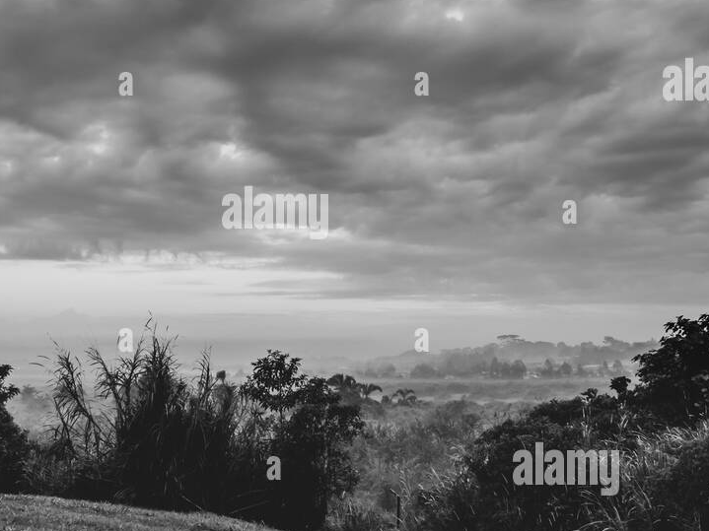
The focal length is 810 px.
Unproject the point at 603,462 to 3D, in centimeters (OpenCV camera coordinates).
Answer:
(406, 325, 1388)

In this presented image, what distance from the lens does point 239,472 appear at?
15.2 metres

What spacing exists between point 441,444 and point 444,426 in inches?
108

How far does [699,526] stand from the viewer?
13.2 m

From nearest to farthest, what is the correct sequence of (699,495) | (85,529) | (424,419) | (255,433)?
(85,529), (699,495), (255,433), (424,419)

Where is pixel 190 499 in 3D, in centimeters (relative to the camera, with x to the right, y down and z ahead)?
(-295, 422, 1440)

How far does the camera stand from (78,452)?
15.5 metres

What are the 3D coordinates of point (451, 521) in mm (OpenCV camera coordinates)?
(1705, 4621, 14924)

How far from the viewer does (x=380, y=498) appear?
17.6m

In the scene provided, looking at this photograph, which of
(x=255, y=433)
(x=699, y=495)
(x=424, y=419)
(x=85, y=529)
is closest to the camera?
(x=85, y=529)

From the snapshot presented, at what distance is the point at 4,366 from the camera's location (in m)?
16.7

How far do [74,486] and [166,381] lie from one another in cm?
256

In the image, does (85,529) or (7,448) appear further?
(7,448)

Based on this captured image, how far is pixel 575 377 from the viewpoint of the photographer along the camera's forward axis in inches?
2365

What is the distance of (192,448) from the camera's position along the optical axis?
49.0 ft

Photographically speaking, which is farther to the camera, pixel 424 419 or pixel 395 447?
pixel 424 419

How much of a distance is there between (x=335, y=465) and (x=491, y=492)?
2.94m

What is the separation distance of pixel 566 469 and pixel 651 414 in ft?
11.3

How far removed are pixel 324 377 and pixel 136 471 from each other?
454 centimetres

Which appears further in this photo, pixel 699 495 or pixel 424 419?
pixel 424 419

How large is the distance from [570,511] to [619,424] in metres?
2.96

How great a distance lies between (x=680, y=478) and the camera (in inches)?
527

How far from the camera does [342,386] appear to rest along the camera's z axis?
1987 cm
